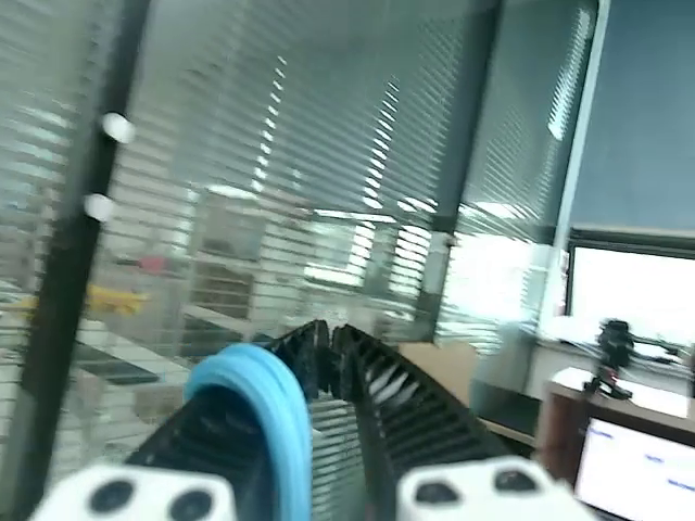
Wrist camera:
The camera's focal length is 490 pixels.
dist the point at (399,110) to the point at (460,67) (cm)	26
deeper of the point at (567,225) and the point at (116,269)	point at (567,225)
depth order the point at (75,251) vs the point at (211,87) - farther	point at (211,87)
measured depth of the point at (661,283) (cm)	174
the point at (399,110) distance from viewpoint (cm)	100
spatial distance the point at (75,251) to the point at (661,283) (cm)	185
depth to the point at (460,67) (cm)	115
